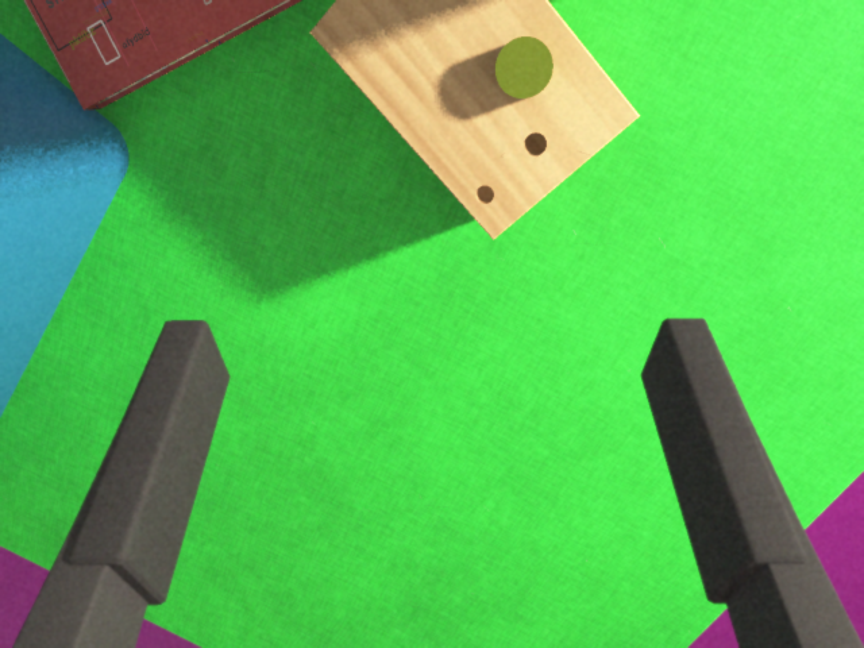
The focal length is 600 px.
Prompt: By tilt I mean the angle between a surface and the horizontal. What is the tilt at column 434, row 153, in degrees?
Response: 0

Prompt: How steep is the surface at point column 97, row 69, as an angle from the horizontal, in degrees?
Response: 0

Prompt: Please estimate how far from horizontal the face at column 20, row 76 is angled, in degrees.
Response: 90

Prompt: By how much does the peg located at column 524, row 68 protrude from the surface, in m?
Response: 0.01

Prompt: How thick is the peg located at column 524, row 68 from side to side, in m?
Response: 0.02

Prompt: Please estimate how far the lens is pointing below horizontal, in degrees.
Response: 66

